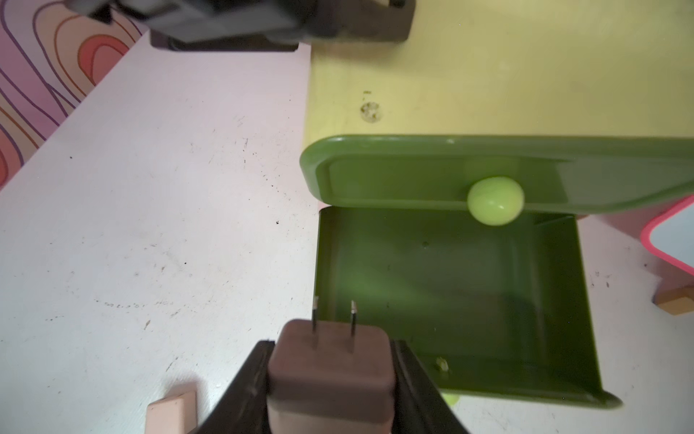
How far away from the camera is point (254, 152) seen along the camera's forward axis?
36.1 centimetres

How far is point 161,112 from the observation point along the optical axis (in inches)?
15.39

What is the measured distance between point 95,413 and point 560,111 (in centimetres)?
46.4

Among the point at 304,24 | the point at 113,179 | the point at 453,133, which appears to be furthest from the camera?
the point at 113,179

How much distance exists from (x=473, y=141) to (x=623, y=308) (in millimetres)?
346

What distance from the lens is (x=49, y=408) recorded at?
26.9 cm

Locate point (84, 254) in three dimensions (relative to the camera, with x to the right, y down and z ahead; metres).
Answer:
(-0.336, 0.046, 0.323)

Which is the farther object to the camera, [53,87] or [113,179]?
[53,87]

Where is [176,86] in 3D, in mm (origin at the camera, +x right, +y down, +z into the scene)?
(-268, -203, 406)

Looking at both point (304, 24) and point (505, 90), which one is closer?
point (304, 24)

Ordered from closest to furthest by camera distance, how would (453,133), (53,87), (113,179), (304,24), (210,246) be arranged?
(304,24) → (453,133) → (210,246) → (113,179) → (53,87)

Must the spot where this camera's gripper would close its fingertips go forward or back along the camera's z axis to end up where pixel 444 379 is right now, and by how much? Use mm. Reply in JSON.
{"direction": "forward", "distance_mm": 80}

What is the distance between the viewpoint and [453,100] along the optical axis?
106 mm

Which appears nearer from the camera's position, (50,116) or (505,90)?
(505,90)

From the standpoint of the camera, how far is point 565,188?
12.7cm

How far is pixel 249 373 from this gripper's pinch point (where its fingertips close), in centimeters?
3.5

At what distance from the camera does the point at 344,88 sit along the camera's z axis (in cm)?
11.1

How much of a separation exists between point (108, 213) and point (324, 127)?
391 millimetres

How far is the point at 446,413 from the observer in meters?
0.062

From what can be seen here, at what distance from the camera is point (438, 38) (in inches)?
4.55

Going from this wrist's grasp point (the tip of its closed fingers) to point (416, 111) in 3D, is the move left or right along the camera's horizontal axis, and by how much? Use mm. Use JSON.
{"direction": "right", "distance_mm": 34}

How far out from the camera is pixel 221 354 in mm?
279

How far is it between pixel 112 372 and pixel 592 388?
0.445 m

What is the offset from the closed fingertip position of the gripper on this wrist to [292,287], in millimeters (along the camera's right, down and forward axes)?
(-55, 30, 204)

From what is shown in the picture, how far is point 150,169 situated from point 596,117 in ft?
1.520

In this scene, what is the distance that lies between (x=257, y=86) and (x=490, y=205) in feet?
1.308

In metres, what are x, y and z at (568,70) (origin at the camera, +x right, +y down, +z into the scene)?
(0.103, -0.061, 0.108)
